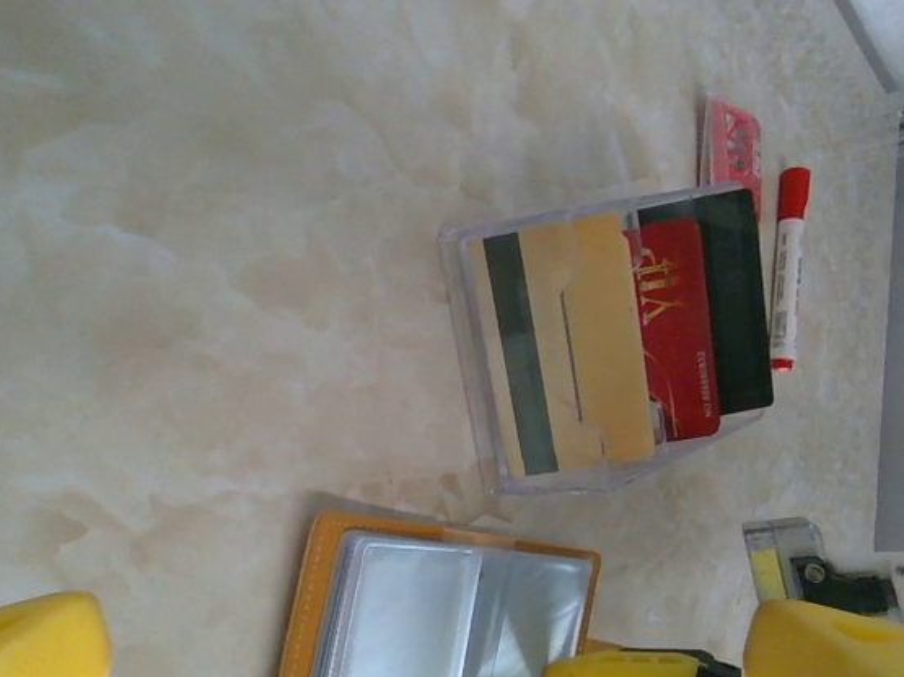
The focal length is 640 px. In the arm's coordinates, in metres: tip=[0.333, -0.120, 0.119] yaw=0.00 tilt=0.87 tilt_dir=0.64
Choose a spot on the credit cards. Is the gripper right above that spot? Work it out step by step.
Credit cards: at (627, 334)
Spot straight below the gripper: (152, 528)
Gap right in the picture ≈ 0.150 m
Gap up in the picture ≈ 0.060 m
Picture right, in the arm's axes = (cos(yaw), sin(yaw)) = (cos(0.00), sin(0.00)) = (1.000, 0.000)
Picture up, in the arm's axes = (-sin(yaw), cos(yaw)) = (0.000, 1.000)
Move = gap right * picture right + gap up * picture up = 0.150 * (1.000, 0.000) + 0.060 * (0.000, 1.000) = (0.150, 0.060) m
New position = tip + move = (0.333, -0.120) + (0.150, 0.060) = (0.483, -0.060) m
Distance to move = sqrt(0.150^2 + 0.060^2) = 0.162 m
Lined up (within 0.02 m)? 0.162 >= 0.02, so no
